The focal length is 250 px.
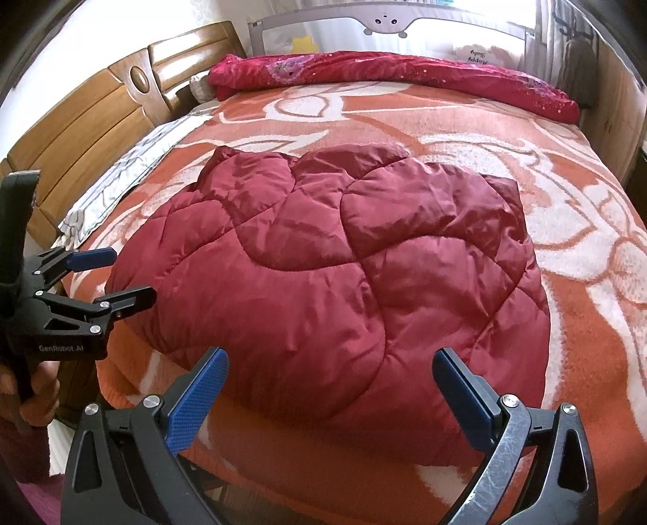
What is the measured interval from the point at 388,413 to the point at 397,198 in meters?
0.171

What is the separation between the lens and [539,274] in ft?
0.564

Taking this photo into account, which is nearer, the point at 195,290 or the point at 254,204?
the point at 195,290

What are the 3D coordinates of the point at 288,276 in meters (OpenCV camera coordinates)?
(-0.029, -0.001, 0.179)

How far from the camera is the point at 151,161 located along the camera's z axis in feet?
2.087

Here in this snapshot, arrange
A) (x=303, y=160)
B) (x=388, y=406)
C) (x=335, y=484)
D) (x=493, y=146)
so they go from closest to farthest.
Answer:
(x=388, y=406)
(x=335, y=484)
(x=303, y=160)
(x=493, y=146)

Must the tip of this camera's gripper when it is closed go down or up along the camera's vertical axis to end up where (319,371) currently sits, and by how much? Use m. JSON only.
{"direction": "down", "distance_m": 0.021}

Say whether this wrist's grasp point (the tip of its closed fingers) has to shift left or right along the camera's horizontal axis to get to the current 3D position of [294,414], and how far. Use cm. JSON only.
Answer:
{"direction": "left", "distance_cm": 2.4}

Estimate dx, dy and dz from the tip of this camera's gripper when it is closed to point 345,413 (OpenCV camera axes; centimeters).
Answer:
(1.0, 4.8, 0.9)

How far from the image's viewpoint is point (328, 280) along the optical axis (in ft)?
0.572

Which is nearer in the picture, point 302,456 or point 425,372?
point 425,372

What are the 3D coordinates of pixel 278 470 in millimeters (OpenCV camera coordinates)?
(-47, 184, 181)

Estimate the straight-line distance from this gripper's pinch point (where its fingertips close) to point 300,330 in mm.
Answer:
33

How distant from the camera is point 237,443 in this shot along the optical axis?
7.95 inches

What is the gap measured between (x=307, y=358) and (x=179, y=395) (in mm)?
89

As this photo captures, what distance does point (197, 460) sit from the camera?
0.641 ft

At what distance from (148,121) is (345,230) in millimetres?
1343

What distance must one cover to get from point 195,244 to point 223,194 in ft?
0.269

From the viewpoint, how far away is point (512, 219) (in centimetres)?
19.7

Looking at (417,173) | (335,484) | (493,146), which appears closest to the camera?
(335,484)

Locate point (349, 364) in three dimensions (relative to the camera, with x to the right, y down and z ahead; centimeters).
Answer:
(1.3, 5.3, 14.5)

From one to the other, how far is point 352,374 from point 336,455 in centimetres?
10.3

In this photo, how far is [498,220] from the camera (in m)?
0.189

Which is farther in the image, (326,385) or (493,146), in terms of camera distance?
(493,146)

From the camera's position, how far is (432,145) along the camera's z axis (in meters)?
0.436

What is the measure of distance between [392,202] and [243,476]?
0.305 meters

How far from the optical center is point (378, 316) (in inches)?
6.51
